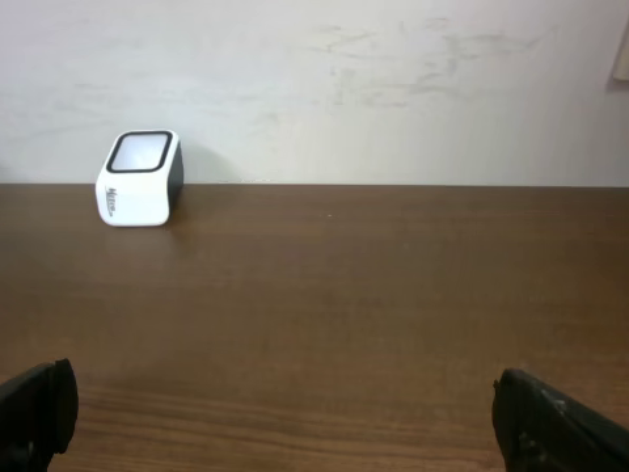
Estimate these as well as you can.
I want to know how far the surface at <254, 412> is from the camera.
About 286 millimetres

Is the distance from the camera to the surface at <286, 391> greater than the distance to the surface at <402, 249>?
No

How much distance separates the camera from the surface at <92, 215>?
About 544 millimetres

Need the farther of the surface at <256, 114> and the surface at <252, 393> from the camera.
The surface at <256, 114>

